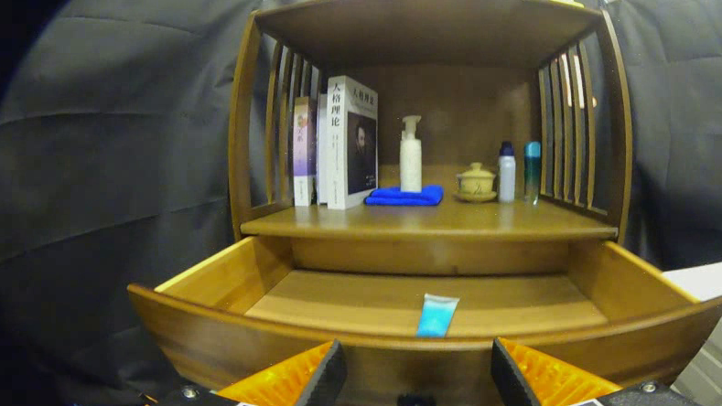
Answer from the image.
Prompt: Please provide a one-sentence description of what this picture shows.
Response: A robot gripper with orange fingers faces a wooden shelf unit holding books, bottles, a blue cloth and a lidded vessel, with an open drawer below containing a small blue and white tube.

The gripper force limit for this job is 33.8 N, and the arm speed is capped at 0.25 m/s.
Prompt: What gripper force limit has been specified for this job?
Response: 33.8 N

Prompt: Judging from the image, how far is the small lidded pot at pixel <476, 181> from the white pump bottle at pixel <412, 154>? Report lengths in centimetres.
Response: 14.2

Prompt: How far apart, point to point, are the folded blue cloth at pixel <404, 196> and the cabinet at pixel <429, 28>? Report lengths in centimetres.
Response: 36.5

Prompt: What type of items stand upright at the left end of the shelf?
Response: Books

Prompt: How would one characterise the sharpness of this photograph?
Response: Slightly soft, but objects are recognisable

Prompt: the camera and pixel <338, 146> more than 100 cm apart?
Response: no

